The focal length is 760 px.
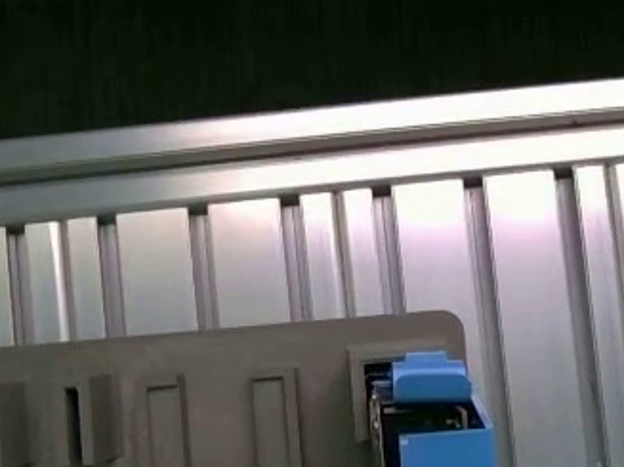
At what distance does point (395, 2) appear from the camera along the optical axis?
1180mm

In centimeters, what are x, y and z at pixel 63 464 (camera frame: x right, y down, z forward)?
(-9.5, 8.9, 29.2)

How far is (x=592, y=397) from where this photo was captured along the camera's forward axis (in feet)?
1.01

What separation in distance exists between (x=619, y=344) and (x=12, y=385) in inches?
9.85

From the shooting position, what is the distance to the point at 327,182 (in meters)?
0.33

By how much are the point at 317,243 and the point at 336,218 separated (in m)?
0.01

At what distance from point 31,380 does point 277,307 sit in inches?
4.09

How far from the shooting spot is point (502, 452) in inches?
11.85

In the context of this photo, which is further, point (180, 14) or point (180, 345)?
point (180, 14)

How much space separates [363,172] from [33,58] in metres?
1.02

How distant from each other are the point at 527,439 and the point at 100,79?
1.03m

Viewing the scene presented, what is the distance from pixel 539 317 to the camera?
0.31 meters

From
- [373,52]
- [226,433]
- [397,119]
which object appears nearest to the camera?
[226,433]

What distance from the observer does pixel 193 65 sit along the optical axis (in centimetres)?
119.2

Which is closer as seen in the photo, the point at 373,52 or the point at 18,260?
the point at 18,260

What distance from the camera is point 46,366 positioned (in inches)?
12.60

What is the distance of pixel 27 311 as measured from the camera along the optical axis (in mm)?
333

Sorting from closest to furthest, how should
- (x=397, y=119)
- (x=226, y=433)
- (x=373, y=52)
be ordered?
(x=226, y=433) < (x=397, y=119) < (x=373, y=52)

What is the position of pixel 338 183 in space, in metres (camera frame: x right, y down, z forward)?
(0.012, -0.021, 0.330)

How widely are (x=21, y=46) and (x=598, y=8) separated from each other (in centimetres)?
87.7

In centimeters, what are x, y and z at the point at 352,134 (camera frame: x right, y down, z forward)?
(1.8, -4.2, 33.1)

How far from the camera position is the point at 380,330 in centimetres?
31.3

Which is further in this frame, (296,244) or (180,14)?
(180,14)
